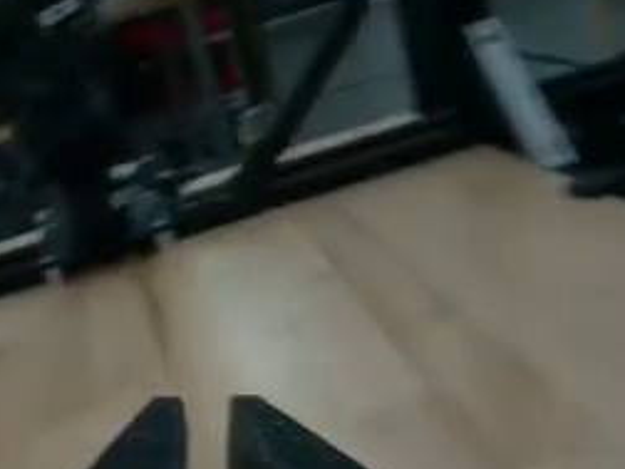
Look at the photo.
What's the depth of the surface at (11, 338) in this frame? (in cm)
approximately 60.1 centimeters
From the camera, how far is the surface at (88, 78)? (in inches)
approximately 24.4 inches
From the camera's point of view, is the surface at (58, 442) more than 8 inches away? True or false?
true
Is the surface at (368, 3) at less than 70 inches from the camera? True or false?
true
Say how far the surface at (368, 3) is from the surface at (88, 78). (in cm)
approximately 26.4 centimeters
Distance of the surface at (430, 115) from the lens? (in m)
approximately 0.822 meters
